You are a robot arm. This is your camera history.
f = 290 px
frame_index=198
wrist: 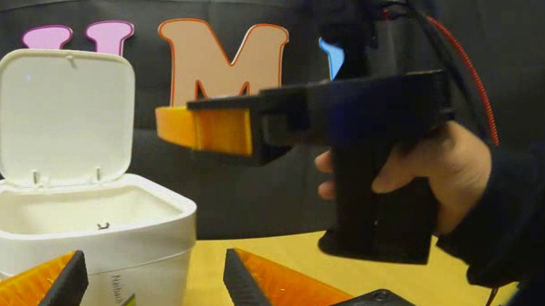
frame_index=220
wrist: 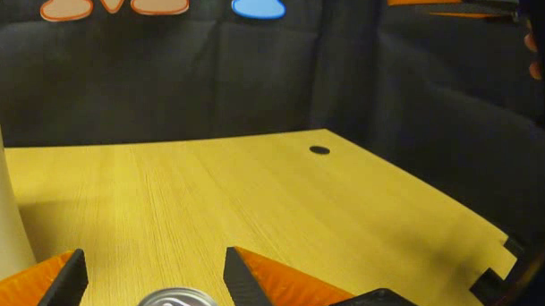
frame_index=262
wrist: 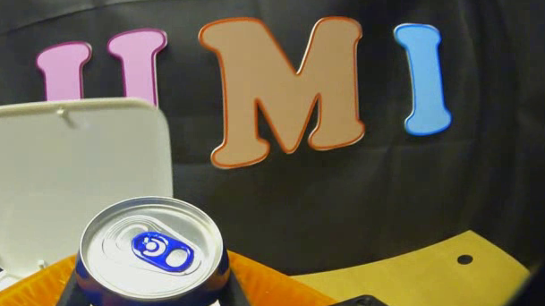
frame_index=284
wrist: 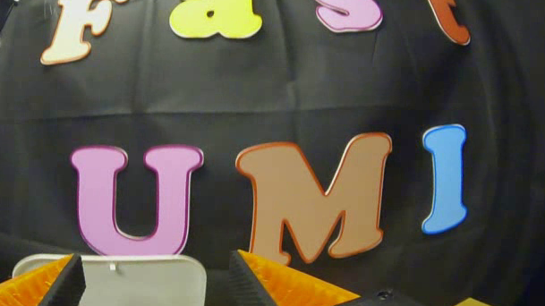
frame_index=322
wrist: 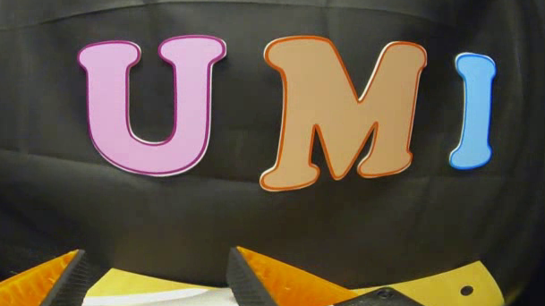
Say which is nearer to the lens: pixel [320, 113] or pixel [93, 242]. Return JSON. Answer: {"value": "pixel [320, 113]"}
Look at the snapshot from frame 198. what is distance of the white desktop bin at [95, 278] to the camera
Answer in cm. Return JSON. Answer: {"value_cm": 17.3}
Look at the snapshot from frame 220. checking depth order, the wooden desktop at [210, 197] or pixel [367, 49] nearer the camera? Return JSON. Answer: {"value": "wooden desktop at [210, 197]"}
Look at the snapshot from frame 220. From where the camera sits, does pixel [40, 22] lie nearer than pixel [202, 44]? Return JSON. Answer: {"value": true}
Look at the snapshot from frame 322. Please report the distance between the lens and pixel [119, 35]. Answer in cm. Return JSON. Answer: {"value_cm": 43.4}
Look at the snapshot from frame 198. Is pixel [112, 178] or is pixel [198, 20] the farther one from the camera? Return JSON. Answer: {"value": "pixel [198, 20]"}
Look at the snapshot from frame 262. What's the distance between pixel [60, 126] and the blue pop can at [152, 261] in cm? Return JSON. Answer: {"value_cm": 15.0}
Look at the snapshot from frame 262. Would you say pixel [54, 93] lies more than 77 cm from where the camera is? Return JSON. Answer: {"value": false}
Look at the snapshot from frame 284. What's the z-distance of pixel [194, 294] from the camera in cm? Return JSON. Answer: {"value_cm": 23.6}
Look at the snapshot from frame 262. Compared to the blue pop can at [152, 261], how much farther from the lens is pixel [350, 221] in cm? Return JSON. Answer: {"value_cm": 52.3}
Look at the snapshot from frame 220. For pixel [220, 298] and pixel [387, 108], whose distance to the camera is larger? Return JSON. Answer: {"value": "pixel [387, 108]"}
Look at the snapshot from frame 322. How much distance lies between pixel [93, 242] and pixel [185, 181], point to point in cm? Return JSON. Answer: {"value_cm": 31.9}
